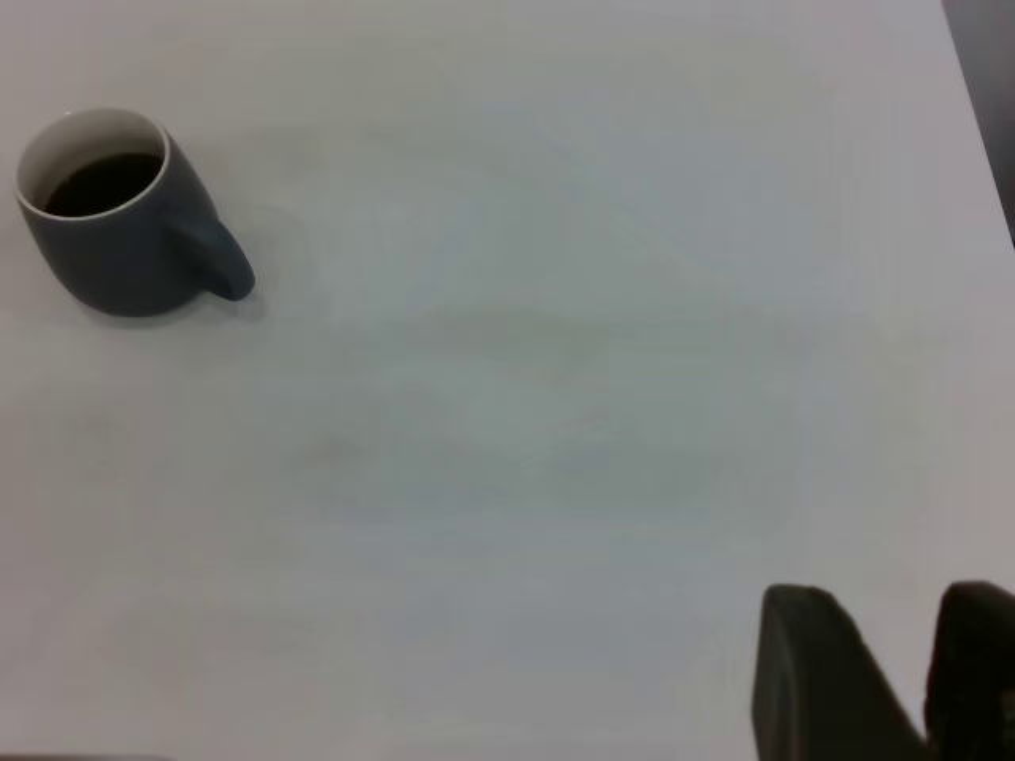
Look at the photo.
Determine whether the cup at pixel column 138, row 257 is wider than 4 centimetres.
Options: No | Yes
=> Yes
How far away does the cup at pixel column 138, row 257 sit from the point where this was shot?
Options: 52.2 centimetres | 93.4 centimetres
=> 52.2 centimetres
